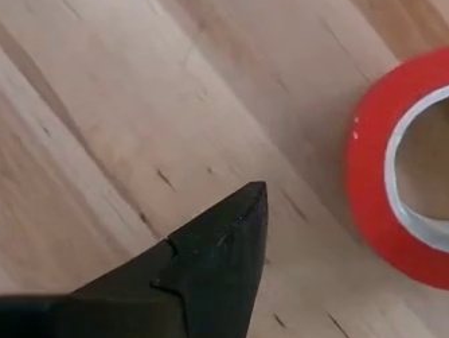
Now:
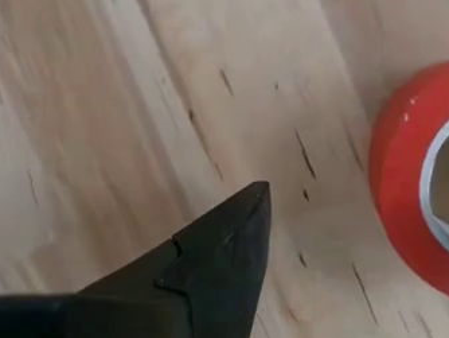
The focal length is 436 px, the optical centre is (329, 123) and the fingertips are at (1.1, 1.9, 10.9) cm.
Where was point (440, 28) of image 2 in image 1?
[340, 73]
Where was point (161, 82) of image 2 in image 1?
[109, 196]
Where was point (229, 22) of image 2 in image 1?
[151, 125]
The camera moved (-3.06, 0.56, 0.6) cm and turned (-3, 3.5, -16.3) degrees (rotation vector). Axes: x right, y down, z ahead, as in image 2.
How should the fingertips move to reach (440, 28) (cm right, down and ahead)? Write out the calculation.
In image 1: (340, 73)
Lens distortion: small
Without the rotation = (340, 73) rotated by (3, -3.5, 16.3) degrees = (331, 51)
Parallax in x = 331 - 440 = -109 px
Pixels from centre = 331 - 329 = 2 px
Depth = (focal length * move right - pixels from centre * move ahead) / parallax = (436 * (-3.06) - 2 * 0.6) / (-109) = (-1334.16 - 1.2) / (-109) = -1335.36 / (-109) = 12.3 cm
Right of the camera = (x - centre x) * depth / focal length = (440 - 329) * 12.3 / 436 = 3.1 cm
Down from the camera = (y - centre y) * depth / focal length = (28 - 123) * 12.3 / 436 = -2.7 cm
From the fingertips = (right, down, depth) - fingertips = (3.1, -2.7, 12.3) - (1.1, 1.9, 10.9) = (2.0, -4.6, 1.4) cm
Would the fingertips close on that exact spot? no
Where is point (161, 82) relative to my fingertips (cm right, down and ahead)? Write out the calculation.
In image 1: (109, 196)
Lens distortion: small
Without the rotation = (109, 196) rotated by (3, -3.5, 16.3) degrees = (67, 105)
Parallax in x = 67 - 161 = -94 px
Pixels from centre = 67 - 329 = -262 px
Depth = (focal length * move right - pixels from centre * move ahead) / parallax = (436 * (-3.06) - (-262) * 0.6) / (-94) = (-1334.16 - (-157.2)) / (-94) = -1176.96 / (-94) = 12.5 cm
Right of the camera = (x - centre x) * depth / focal length = (161 - 329) * 12.5 / 436 = -4.8 cm
Down from the camera = (y - centre y) * depth / focal length = (82 - 123) * 12.5 / 436 = -1.2 cm
From the fingertips = (right, down, depth) - fingertips = (-4.8, -1.2, 12.5) - (1.1, 1.9, 10.9) = (-5.9, -3.1, 1.6) cm
Would the fingertips close on that exact spot? no
